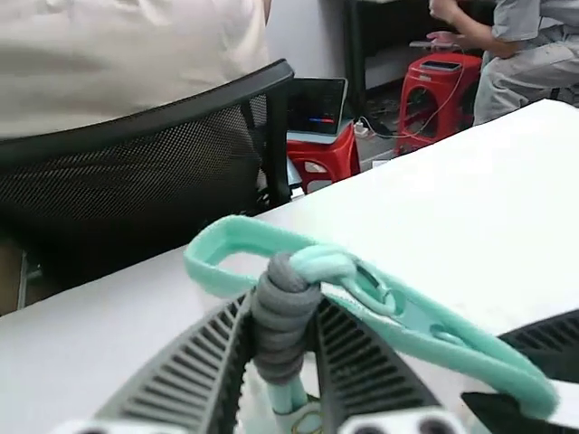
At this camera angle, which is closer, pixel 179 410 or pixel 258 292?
pixel 179 410

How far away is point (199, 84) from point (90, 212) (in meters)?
0.22

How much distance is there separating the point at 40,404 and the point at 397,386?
402mm

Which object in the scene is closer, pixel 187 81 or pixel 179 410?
pixel 179 410

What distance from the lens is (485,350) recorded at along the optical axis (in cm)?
12.5

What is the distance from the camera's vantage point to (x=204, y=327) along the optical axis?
0.10 m

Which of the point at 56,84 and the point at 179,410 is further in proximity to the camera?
the point at 56,84

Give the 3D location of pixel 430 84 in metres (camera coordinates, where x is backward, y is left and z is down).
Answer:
(-1.893, -0.645, -0.618)

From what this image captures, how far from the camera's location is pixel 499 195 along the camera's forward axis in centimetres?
51.2

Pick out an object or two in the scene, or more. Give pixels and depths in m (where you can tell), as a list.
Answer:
- mint loop strap (227, 249)
- black mesh chair (136, 181)
- red stool (442, 89): 1.884 m

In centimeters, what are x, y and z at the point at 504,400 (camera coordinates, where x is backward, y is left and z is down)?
(-12.4, -6.5, 5.5)

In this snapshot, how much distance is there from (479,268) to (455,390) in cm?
14.7

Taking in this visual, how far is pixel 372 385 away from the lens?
8.6 cm

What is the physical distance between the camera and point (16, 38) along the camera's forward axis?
1.311 ft

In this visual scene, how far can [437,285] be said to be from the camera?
411 millimetres

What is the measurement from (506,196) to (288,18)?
1982 mm

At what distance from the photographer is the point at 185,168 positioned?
55.6 cm

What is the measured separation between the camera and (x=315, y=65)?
233.1cm
